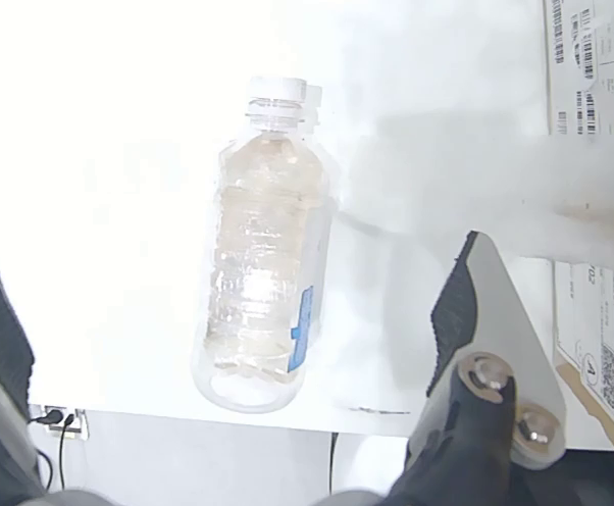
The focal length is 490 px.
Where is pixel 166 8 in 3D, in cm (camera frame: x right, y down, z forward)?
(-8.3, -14.7, 27.4)

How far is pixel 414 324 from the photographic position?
1.040 ft

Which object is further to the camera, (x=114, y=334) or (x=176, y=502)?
(x=176, y=502)

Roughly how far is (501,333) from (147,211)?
25.3 cm

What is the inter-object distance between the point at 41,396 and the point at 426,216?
0.31m

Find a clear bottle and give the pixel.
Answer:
(260, 261)

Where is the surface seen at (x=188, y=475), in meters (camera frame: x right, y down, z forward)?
(-0.266, 0.503, 1.104)

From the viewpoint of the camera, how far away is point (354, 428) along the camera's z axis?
13.40 inches

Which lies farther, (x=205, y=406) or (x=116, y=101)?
(x=205, y=406)

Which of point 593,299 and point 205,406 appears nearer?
point 593,299

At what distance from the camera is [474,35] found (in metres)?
0.27

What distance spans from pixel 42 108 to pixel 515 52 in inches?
11.30

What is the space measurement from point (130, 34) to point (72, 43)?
4.0 cm

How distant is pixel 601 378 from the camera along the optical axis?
248 millimetres

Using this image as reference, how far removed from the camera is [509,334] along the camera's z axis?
0.10 m

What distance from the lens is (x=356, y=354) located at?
32.6 cm

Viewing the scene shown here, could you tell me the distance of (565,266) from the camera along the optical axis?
0.28 metres

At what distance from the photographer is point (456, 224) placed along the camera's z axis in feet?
0.98
